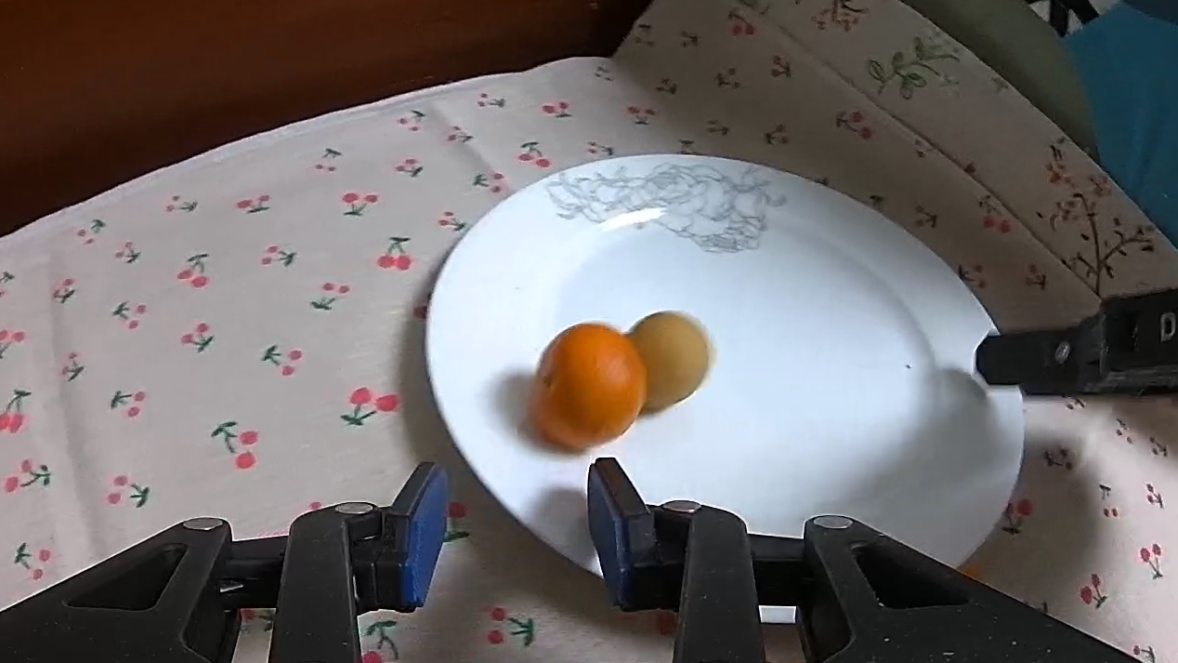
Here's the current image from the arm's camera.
For a narrow frame that holds only half the photo, right or left, which half should go in so the part of the white ceramic plate located at (840, 397) is included?
a: right b: left
a: right
When the wooden headboard located at (97, 2) is dragged toward the photo's centre, which side of it leads, left or right?
a: right b: left
a: right
